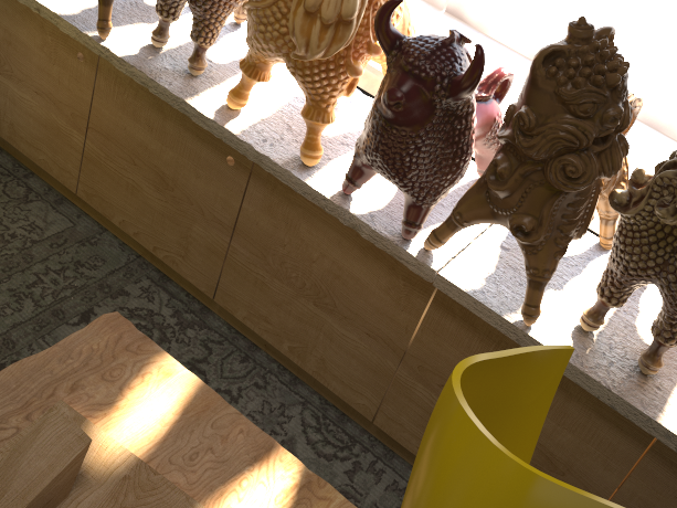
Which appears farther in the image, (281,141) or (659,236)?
(281,141)

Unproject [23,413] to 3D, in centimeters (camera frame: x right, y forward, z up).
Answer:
(-51, 157, -26)

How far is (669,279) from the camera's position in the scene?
160 cm

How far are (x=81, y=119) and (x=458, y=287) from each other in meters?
1.01

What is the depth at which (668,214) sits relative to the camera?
4.89ft

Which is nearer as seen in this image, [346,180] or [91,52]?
[346,180]

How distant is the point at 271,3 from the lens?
1703 mm

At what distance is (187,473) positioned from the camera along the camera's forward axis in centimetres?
158

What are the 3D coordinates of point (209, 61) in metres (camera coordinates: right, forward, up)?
(-0.28, 2.12, 0.42)

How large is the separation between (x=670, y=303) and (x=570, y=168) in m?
0.29

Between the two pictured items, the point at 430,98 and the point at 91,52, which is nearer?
the point at 430,98

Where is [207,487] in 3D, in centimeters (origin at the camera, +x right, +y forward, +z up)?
(-21, 157, -37)

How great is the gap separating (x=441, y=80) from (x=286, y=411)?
87 cm

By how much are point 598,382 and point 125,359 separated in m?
0.81

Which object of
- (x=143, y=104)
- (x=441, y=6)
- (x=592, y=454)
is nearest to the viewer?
(x=592, y=454)

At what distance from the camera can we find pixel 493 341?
1.83 meters

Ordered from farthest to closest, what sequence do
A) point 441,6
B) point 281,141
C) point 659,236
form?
point 441,6 → point 281,141 → point 659,236

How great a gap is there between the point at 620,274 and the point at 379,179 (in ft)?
1.71

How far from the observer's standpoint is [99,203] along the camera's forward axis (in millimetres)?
2325

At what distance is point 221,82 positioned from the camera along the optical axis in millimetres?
2067

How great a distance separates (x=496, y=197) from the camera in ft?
5.46

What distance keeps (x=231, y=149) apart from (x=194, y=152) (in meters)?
0.11

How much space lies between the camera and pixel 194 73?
2.04 meters
